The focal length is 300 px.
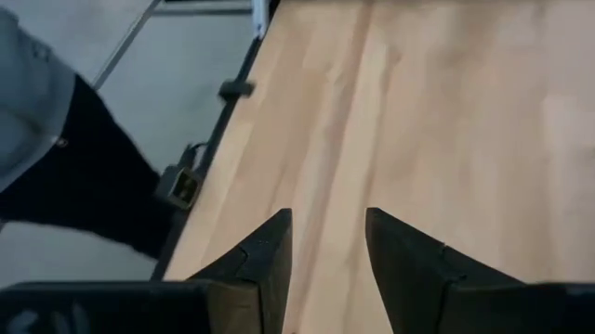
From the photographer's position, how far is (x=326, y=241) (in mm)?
353

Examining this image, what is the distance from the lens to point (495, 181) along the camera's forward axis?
34.1 centimetres

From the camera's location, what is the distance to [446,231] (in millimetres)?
329

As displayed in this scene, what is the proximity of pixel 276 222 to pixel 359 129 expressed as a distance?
0.34 meters

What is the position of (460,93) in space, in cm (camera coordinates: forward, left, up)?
(40.2, -21.8, 10.3)

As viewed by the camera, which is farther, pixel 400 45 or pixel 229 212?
pixel 400 45

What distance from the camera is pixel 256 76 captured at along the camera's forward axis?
1.648 feet

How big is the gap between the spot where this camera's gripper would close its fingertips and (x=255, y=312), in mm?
57

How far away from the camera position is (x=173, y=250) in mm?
390

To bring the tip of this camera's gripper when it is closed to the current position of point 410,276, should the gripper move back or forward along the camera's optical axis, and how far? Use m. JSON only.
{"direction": "back", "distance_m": 0.037}

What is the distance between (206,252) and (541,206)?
1.269 ft

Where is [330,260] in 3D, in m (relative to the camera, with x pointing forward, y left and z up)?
(0.343, -0.036, -0.103)

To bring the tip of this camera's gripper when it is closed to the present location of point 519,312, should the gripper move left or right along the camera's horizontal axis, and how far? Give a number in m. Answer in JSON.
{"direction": "right", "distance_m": 0.020}

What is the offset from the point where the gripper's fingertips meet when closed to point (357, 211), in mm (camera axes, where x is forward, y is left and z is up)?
(252, -60, -32)

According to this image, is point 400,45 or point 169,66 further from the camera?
point 169,66

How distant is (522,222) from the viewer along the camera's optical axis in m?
0.32

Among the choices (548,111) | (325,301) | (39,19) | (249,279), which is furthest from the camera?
(39,19)

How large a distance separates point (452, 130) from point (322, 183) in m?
0.18

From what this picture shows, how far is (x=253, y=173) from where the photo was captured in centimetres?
41.8

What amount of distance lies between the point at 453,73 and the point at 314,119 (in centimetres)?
20.4

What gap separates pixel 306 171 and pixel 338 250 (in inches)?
4.45

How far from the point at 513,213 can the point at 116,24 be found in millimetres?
2820

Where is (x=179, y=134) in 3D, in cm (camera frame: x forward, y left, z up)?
(157.5, 62.3, 18.2)

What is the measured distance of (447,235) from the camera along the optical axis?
1.073ft

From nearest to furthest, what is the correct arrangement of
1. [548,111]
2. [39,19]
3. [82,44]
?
[548,111] < [82,44] < [39,19]

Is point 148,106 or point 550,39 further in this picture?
point 148,106

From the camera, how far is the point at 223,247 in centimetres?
37.8
